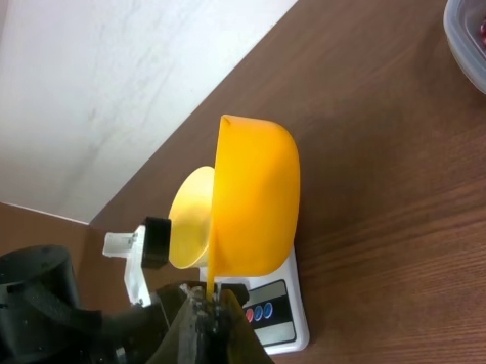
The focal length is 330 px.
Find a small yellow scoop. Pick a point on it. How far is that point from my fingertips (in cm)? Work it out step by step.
Where the fingertips would meet: at (215, 305), depth ≈ 9.5 cm
Small yellow scoop: at (233, 215), depth ≈ 10.3 cm
Forward = object depth - fingertip depth = 10.3 - 9.5 = 0.8 cm
Right of the fingertips ≈ 0.6 cm
Down from the fingertips ≈ -2.5 cm
Distance = sqrt(forward^2 + right^2 + down^2) = sqrt(0.8^2 + 0.6^2 + (-2.5)^2) = 2.7 cm
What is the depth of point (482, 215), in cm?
22.3
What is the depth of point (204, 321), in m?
0.073
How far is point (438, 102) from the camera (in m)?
0.275
